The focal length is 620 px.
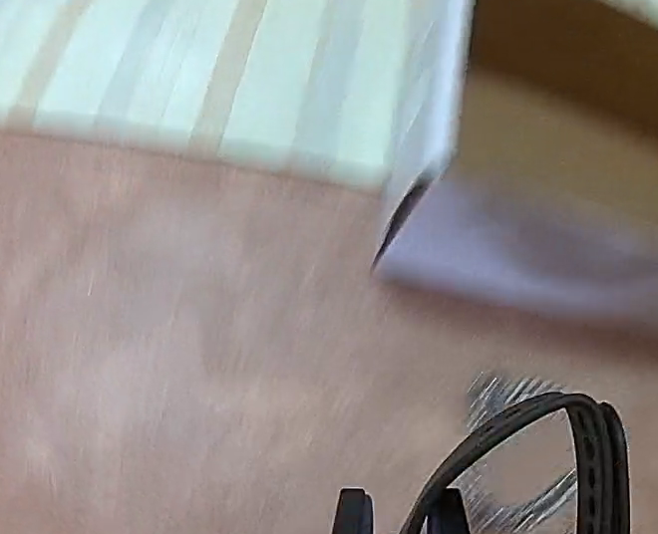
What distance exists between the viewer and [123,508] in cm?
19.0

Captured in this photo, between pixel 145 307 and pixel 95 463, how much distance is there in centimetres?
5.9

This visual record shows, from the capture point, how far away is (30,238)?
0.220 m

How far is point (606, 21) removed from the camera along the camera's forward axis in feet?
0.831

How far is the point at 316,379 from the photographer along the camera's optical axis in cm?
21.9

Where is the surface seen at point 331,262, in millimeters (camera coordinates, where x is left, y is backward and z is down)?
(-1, -238, -2)

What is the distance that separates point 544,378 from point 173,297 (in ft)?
0.491

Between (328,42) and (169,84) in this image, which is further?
(328,42)

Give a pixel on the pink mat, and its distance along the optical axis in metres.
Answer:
(93,369), 0.207 metres

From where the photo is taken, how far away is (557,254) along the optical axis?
22.0 centimetres

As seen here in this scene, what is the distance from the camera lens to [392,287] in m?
0.238

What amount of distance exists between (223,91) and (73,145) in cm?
6.9

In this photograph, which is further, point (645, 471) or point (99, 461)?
point (645, 471)

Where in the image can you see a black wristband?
(588,468)

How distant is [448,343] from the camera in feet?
0.766

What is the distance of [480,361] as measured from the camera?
23.3cm

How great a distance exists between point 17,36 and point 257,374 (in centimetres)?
20.1

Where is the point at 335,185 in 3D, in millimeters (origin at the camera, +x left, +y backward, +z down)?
(-2, -251, -33)

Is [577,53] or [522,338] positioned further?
[577,53]
